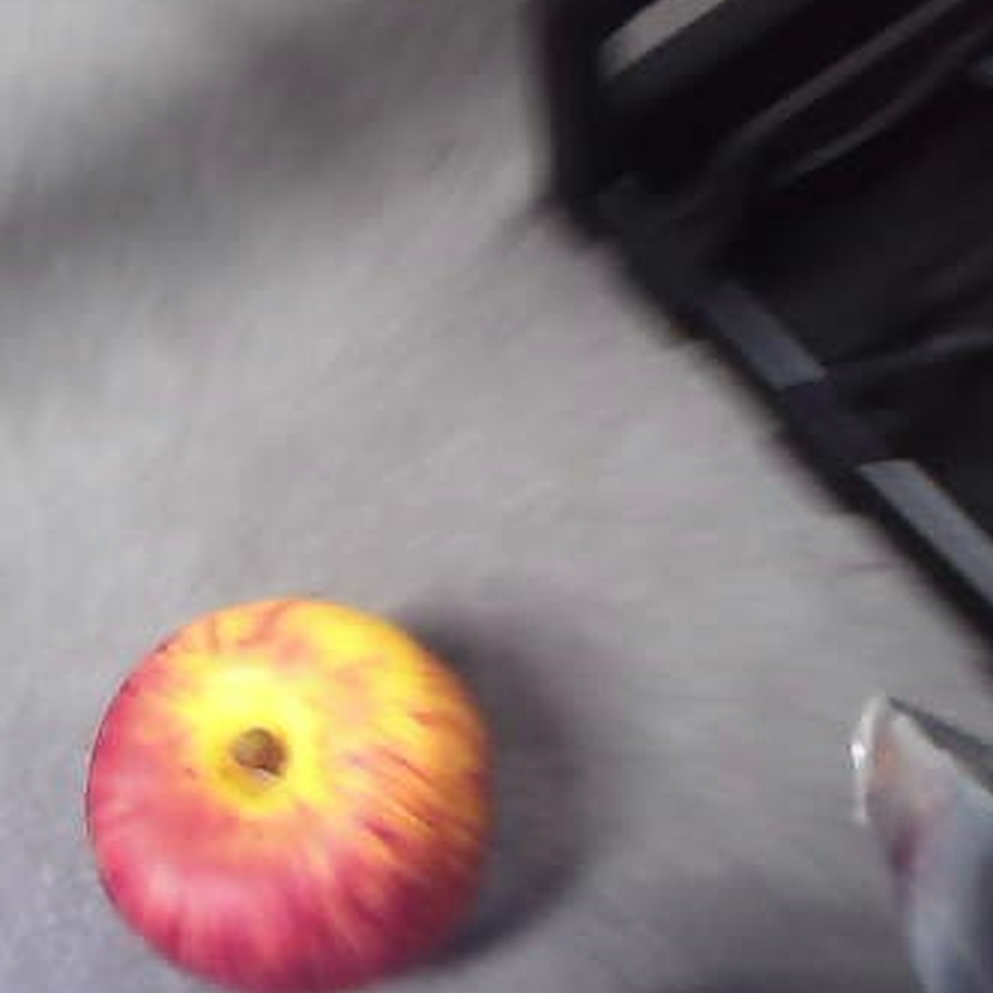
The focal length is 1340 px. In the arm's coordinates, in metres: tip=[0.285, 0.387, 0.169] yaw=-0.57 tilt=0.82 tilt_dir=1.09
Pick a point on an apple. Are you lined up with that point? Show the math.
Apple: at (288, 791)
Going straight down, the gripper lands at: (453, 885)
Error right in the picture: about -0.027 m
Error up in the picture: about 0.014 m
Picture right, in the arm's axes = (cos(yaw), sin(yaw)) = (cos(-0.57), sin(-0.57)) = (0.842, -0.540)
Picture up, in the arm's axes = (-sin(yaw), cos(yaw)) = (0.540, 0.842)
Move = error right * picture right + error up * picture up = -0.027 * (0.842, -0.540) + 0.014 * (0.540, 0.842) = (-0.015, 0.026) m
Target = tip + move = (0.285, 0.387) + (-0.015, 0.026) = (0.270, 0.413) m
Length of the move = sqrt((-0.015)^2 + 0.026^2) = 0.030 m
Lined up (within 0.02 m)? 0.030 >= 0.02, so no
